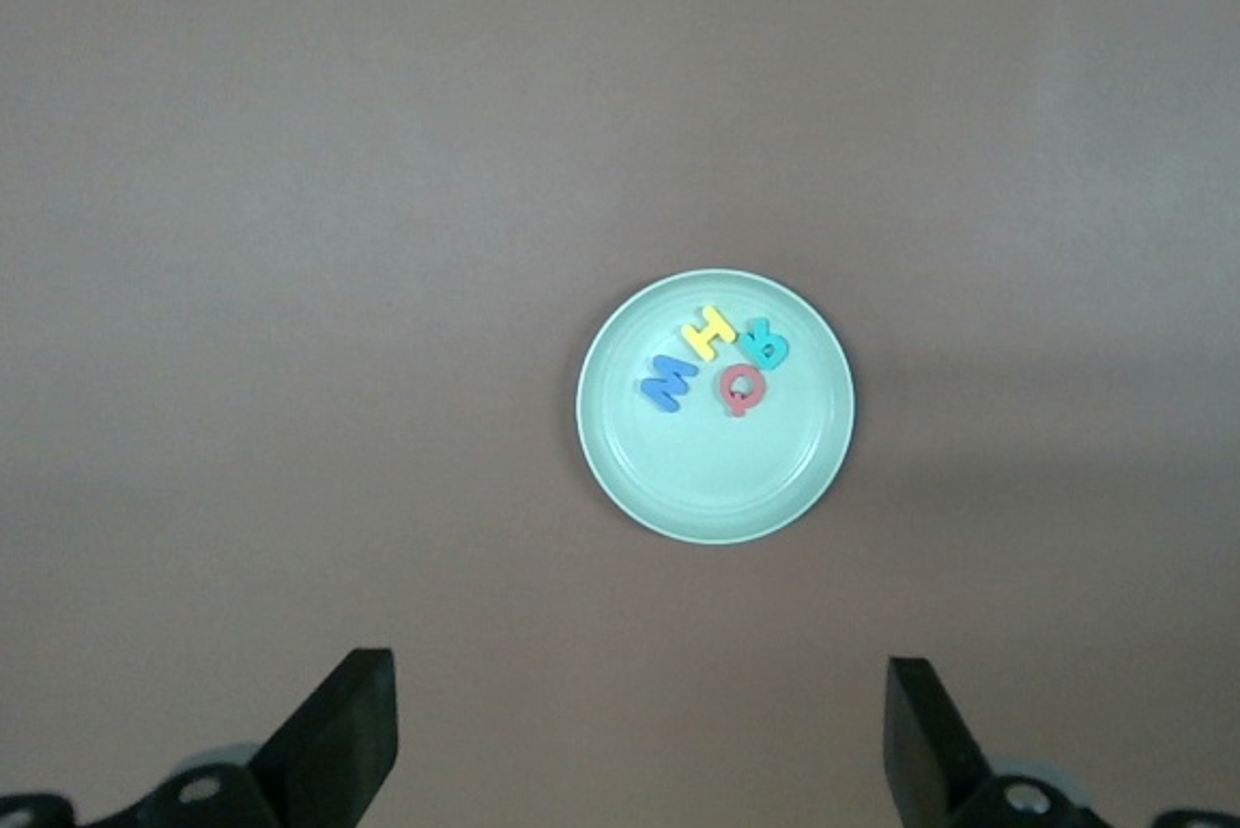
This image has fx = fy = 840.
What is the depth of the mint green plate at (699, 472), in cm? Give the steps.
Real size ~ 20.0 cm
Opposite edges: (577, 406), (854, 406)
Apparent size = 854 - 577 = 277 px
Distance from the camera = focal length * real size / apparent size = 840 * 20.0 / 277 = 60.6 cm
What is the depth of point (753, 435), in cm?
62.2
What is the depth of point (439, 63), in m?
0.591
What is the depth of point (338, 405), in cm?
61.9
